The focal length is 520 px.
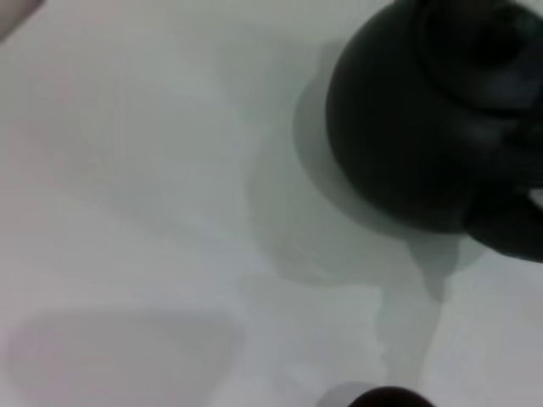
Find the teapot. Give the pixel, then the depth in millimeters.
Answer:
[424,119], 233 millimeters

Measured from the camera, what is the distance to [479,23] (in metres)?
0.231

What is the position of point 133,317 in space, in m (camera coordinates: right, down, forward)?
(-0.065, 0.055, 0.255)

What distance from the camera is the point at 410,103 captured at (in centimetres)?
23.6

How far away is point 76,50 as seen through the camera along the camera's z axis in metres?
0.329

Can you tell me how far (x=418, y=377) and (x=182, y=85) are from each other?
214 millimetres

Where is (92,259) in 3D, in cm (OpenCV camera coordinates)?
(-8.9, 2.7, 26.7)

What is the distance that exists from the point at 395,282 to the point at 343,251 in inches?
1.25

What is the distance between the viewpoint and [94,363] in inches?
9.58

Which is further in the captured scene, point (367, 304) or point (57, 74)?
point (57, 74)

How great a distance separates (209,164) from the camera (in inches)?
11.74

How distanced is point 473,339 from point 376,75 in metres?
0.141

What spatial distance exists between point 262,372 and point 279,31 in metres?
0.222

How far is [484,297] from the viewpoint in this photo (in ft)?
0.903

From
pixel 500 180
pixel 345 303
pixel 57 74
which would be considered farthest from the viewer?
pixel 57 74

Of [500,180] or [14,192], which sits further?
[14,192]

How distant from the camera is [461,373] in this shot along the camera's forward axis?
25.6 cm

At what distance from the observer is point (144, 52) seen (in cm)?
33.3
